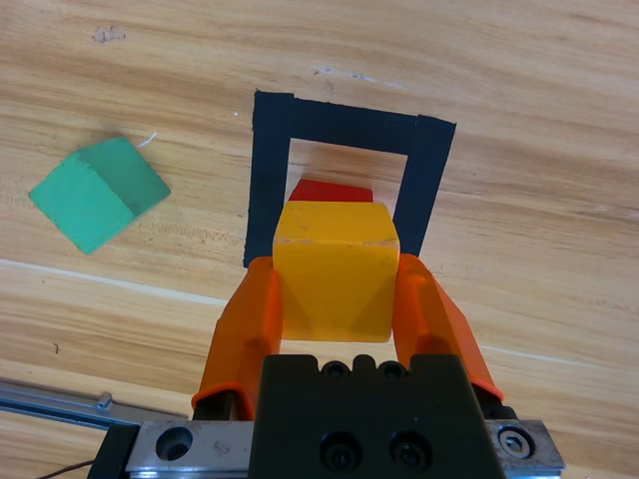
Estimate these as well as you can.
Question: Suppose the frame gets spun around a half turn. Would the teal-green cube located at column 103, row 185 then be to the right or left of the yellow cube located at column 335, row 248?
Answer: right

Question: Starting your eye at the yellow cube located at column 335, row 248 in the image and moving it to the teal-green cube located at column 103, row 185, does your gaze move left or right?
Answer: left

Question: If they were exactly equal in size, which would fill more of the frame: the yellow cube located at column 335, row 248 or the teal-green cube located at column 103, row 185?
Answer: the yellow cube

